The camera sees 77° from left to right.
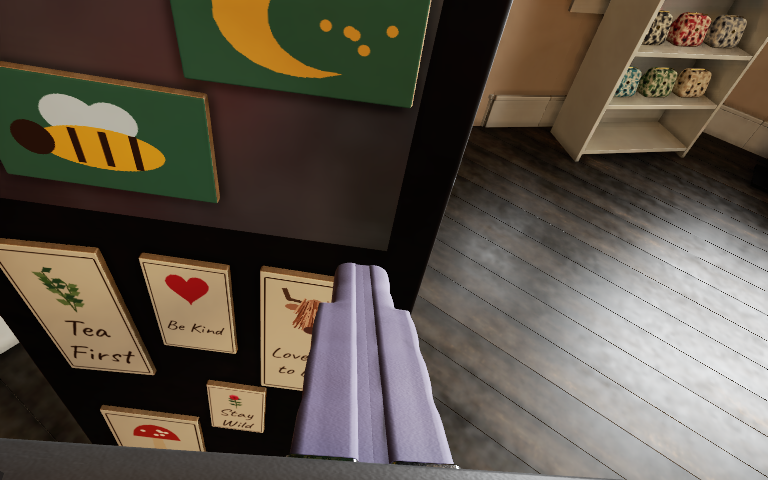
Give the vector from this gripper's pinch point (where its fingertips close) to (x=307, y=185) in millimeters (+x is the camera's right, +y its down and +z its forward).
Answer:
(-33, -53, 71)

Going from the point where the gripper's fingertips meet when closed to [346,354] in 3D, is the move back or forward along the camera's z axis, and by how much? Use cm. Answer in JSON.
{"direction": "back", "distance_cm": 8.0}

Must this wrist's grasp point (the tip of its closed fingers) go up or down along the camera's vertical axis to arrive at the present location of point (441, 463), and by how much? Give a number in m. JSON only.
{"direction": "down", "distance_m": 0.020}

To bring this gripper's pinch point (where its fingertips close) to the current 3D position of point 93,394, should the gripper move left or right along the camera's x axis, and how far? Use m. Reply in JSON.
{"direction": "left", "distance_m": 0.282}

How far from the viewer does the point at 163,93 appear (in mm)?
235

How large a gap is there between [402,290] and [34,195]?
24.1 centimetres

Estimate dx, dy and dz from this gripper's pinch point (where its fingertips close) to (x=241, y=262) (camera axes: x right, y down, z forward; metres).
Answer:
(-0.087, -0.006, 0.124)

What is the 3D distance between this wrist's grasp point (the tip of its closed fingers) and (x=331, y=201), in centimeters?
9.3

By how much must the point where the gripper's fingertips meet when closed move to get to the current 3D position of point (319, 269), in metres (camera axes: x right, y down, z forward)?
(-0.034, -0.001, 0.125)

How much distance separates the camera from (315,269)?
0.332 meters

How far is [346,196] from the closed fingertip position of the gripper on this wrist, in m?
0.090

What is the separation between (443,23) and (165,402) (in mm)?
456

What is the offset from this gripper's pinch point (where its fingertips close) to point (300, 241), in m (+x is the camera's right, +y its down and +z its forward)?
(-0.044, -0.021, 0.106)

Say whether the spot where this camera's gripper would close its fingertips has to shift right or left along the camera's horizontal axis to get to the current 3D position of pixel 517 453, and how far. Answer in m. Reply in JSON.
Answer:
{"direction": "right", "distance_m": 0.361}

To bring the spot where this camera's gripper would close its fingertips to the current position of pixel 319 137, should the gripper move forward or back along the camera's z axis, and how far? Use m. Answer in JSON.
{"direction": "forward", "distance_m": 0.047}

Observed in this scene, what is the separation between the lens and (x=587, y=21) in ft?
6.932

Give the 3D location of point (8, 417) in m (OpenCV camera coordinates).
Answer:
(-0.889, 0.420, 1.138)

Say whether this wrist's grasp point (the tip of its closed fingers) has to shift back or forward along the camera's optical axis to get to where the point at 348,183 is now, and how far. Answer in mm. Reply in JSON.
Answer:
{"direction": "forward", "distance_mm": 68}

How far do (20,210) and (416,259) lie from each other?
255mm

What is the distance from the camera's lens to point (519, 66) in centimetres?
219.5
